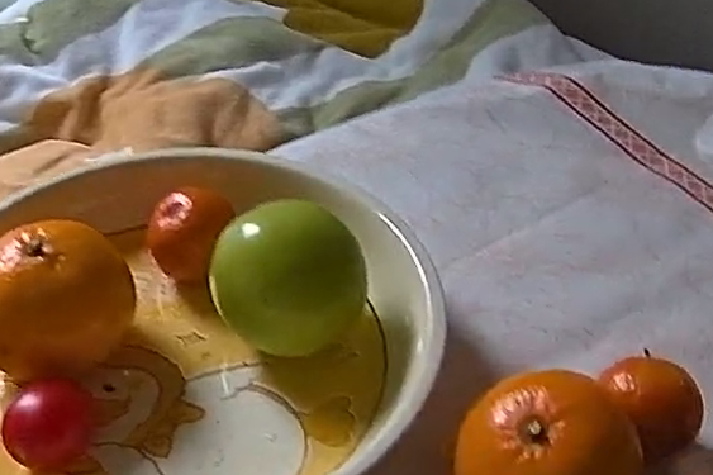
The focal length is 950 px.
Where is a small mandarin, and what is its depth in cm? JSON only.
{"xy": [190, 231], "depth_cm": 36.6}
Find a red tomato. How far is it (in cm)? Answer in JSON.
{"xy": [47, 423], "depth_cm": 30.6}
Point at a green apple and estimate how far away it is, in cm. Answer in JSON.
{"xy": [291, 275], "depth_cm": 32.3}
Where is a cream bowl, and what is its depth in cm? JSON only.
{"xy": [412, 357], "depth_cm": 32.6}
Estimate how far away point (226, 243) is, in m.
0.331
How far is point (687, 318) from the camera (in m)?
0.367
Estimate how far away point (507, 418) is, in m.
0.280
